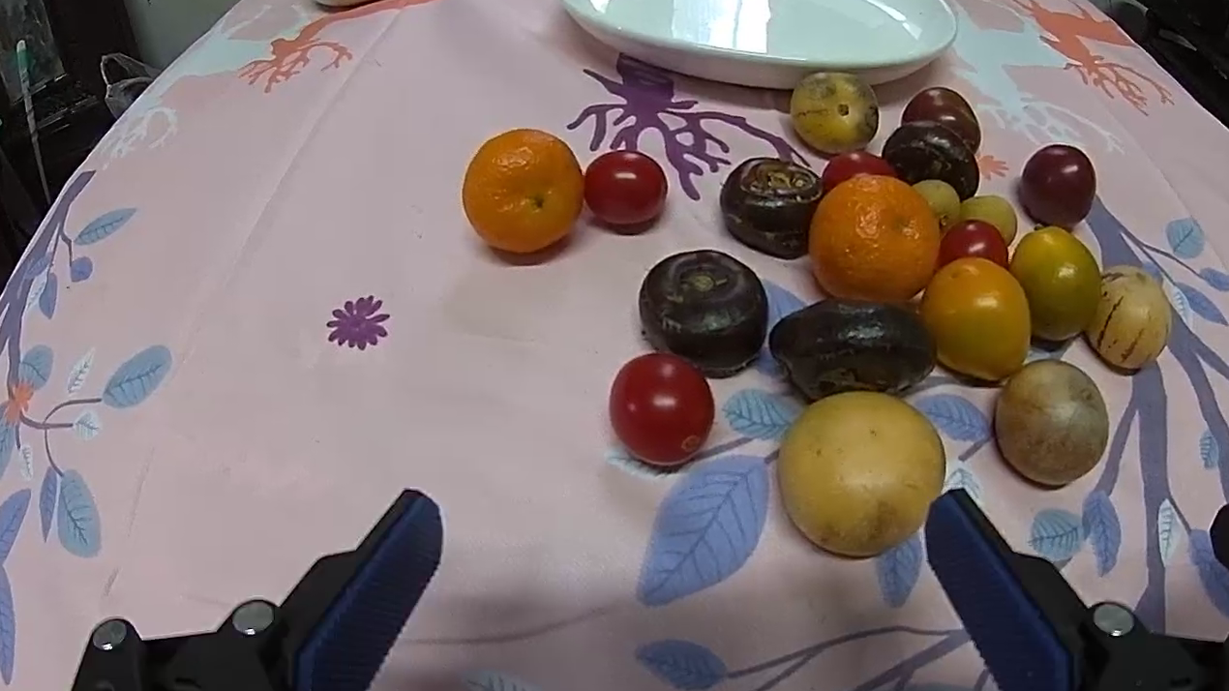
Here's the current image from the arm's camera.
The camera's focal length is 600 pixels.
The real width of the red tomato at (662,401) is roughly 29 mm.
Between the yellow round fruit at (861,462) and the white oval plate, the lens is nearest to the yellow round fruit.
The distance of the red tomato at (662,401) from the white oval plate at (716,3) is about 312 mm.
